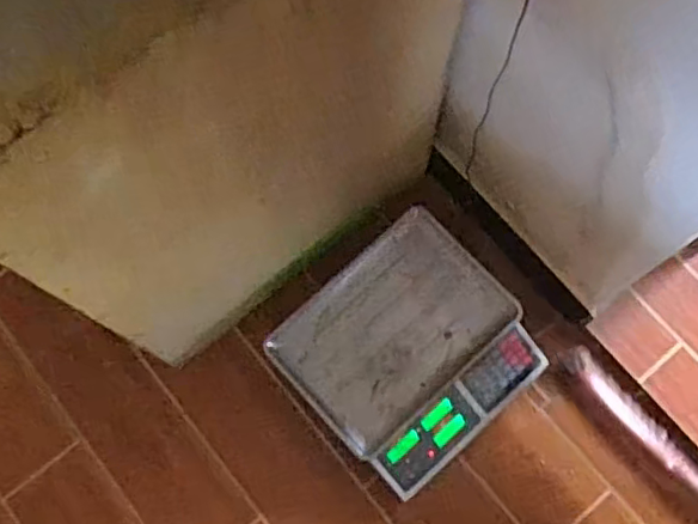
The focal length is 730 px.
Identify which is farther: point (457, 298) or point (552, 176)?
point (457, 298)

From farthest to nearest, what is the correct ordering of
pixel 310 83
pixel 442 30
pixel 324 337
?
pixel 324 337
pixel 442 30
pixel 310 83

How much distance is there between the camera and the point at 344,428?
107.5 centimetres

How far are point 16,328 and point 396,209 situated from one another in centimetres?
66.0

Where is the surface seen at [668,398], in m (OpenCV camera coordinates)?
(0.501, 0.214, 1.145)

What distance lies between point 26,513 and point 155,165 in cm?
76.4

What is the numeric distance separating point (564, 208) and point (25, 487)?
92.1 centimetres

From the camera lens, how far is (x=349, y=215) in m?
1.189

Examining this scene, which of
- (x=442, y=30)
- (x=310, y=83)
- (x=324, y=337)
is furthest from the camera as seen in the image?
(x=324, y=337)

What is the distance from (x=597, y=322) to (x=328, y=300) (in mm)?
434

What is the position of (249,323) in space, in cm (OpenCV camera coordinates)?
(-16.6, 10.2, 121.4)

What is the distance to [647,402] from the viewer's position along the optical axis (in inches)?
45.21

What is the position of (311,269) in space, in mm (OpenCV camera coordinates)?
(-64, 13, 1233)

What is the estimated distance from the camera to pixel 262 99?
0.687 metres

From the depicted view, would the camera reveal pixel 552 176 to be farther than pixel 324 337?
No

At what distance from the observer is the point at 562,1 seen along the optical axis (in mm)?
677

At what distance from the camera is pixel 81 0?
51.6 cm

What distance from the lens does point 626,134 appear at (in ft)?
2.501

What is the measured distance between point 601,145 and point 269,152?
14.46 inches

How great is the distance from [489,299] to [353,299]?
0.209 m

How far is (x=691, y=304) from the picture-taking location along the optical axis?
1190 millimetres

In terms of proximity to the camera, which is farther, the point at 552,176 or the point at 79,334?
the point at 79,334

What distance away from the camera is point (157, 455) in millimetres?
1184
